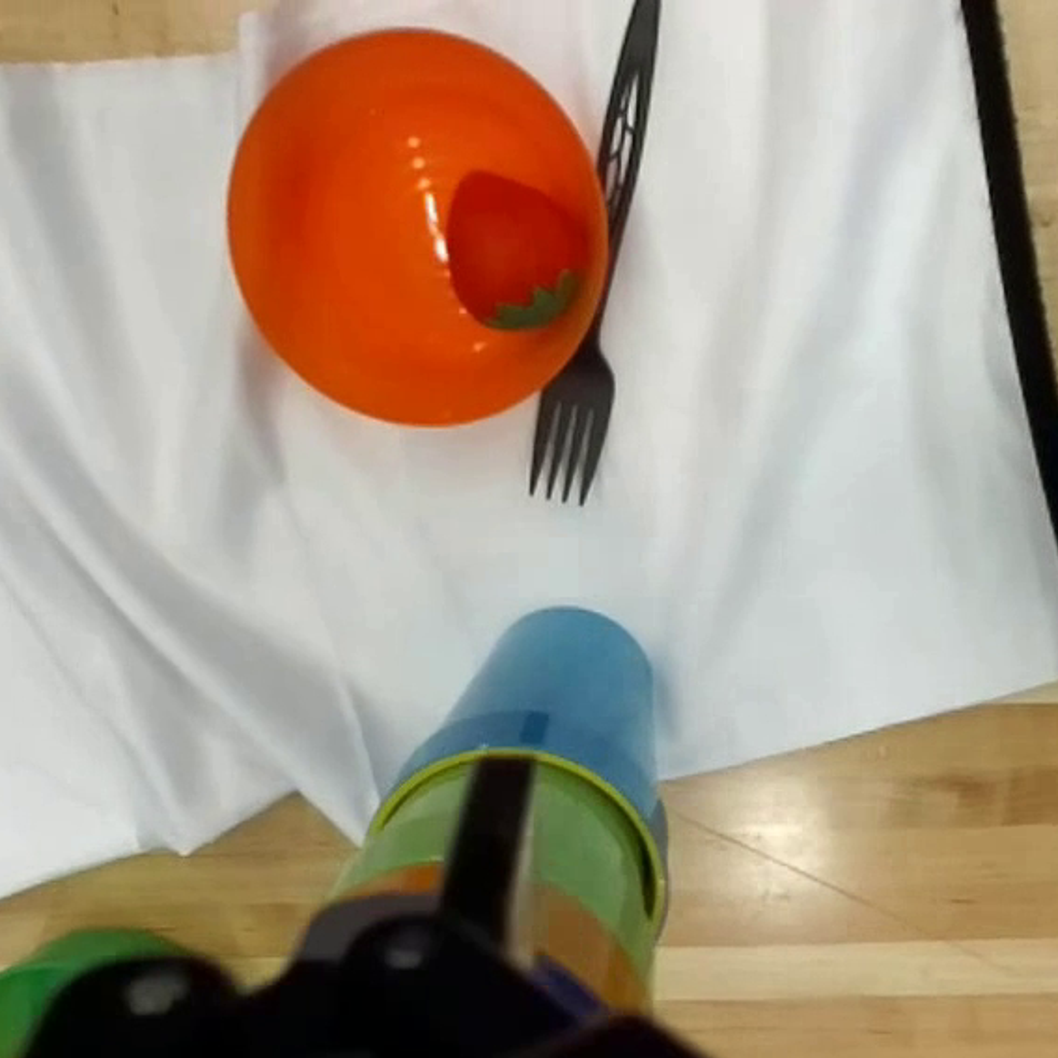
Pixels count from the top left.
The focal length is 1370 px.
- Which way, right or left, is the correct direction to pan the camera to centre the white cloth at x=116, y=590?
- Left.
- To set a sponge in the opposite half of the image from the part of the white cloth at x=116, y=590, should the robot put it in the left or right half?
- Right.
